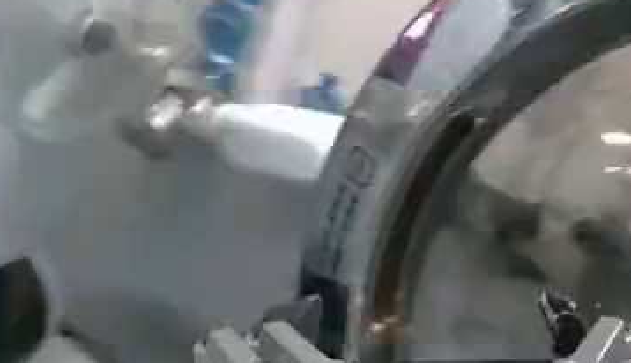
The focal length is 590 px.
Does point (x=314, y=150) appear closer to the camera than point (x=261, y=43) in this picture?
Yes
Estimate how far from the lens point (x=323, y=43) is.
7.2 ft
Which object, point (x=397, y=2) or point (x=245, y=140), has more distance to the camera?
Point (x=397, y=2)
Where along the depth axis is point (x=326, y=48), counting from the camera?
7.2 ft
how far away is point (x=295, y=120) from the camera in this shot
2.2 ft
